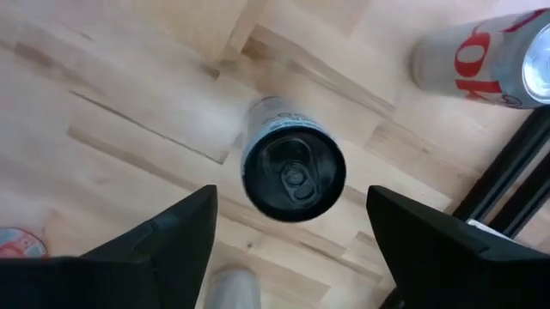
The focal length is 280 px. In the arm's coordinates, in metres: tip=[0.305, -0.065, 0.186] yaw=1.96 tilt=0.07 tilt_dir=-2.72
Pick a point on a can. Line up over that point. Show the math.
Can: at (293, 168)
Spot straight below the gripper: (293, 166)
Offset right in the image ≈ 0.001 m
Offset up in the image ≈ -0.001 m
Image right, in the arm's axes = (cos(yaw), sin(yaw)) = (cos(1.96), sin(1.96)) = (-0.379, 0.925)
Image up, in the arm's axes = (-sin(yaw), cos(yaw)) = (-0.925, -0.379)
Move = offset right × image right + offset up × image up = 0.001 × (-0.379, 0.925) + (-0.001) × (-0.925, -0.379) = (0.001, 0.001) m
Goal = tip + move = (0.305, -0.065) + (0.001, 0.001) = (0.306, -0.064) m
Distance to move = √(0.001² + 0.001²) = 0.001 m
Lined up already (within 0.02 m)? 0.001 < 0.02, so yes
